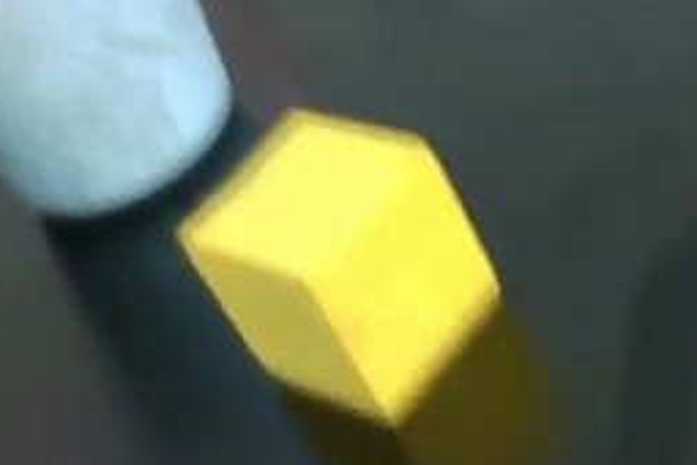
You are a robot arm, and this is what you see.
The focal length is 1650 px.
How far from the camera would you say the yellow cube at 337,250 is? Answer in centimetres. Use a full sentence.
The yellow cube at 337,250 is at a depth of 25.6 centimetres.
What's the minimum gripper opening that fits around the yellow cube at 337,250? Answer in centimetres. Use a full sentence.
To fit around the yellow cube at 337,250, the fingers should spread 4.8 centimetres.
